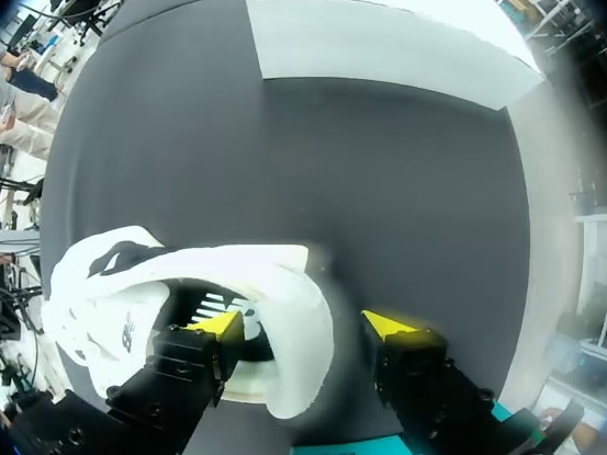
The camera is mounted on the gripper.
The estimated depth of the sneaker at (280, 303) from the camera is 9.2 centimetres.
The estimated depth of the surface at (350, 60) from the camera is 16.3 centimetres.
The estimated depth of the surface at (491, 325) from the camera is 17.7 centimetres.
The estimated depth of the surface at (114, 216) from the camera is 18.1 centimetres.
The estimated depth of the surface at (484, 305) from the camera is 17.9 centimetres.
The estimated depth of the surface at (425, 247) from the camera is 18.2 centimetres.
